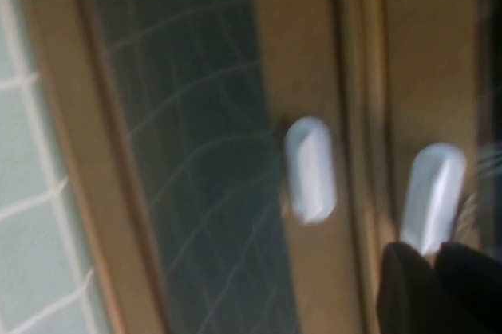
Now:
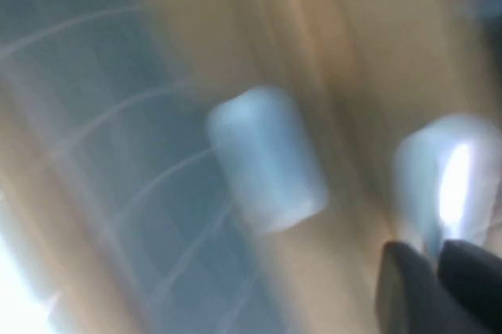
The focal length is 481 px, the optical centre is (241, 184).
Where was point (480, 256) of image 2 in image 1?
on the gripper
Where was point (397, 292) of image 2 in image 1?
on the gripper
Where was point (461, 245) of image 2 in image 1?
on the gripper
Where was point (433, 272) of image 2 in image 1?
on the gripper
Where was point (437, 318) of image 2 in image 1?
on the gripper
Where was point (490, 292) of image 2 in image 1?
on the gripper
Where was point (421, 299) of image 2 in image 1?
on the gripper
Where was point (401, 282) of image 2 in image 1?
on the gripper
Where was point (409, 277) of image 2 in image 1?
on the gripper
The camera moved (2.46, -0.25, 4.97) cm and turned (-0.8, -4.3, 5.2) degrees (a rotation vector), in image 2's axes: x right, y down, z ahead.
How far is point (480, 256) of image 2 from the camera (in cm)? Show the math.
Match in image 1: it moves with the camera, so can't triangulate
Depth ≈ 10.3 cm
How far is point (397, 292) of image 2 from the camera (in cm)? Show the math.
Match in image 1: it moves with the camera, so can't triangulate
Depth ≈ 10.0 cm
